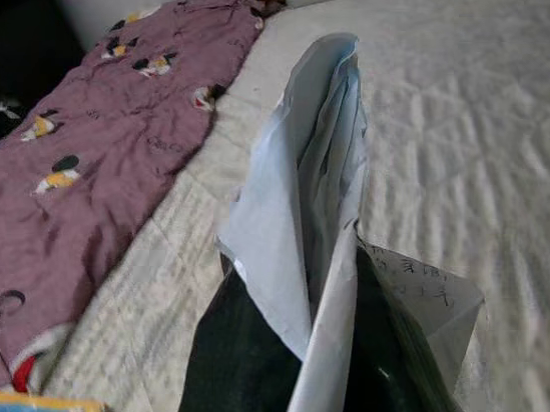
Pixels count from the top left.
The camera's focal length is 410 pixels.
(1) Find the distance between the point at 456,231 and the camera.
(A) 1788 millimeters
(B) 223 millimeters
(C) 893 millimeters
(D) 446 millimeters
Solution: D
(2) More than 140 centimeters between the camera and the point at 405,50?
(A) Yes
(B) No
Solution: B
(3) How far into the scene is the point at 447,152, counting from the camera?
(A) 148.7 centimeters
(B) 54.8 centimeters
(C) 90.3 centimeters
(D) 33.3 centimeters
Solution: B
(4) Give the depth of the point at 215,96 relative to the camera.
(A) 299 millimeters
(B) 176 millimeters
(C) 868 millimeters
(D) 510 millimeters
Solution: C
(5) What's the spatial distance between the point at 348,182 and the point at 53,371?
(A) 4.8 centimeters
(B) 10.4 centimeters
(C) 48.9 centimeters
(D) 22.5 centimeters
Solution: C
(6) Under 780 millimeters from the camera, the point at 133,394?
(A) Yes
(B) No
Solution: A
